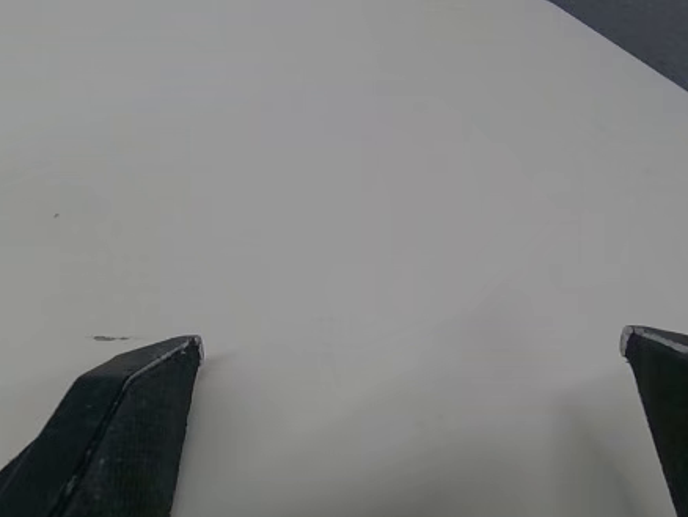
Is it the case that the spot at x=368, y=365 lies farther from the camera than the spot at x=25, y=487? yes
Is it the case that the spot at x=29, y=346 lies farther from the camera than the spot at x=96, y=500? yes
Is it the case that the spot at x=330, y=462 lies farther from the camera than the spot at x=435, y=344? no
Please verify whether the lens is less than 70 millimetres from the spot at x=305, y=343. no
what's the real distance the spot at x=435, y=344 to the spot at x=25, y=487
In millimetres, please. Tell me briefly. Just about 80 millimetres.
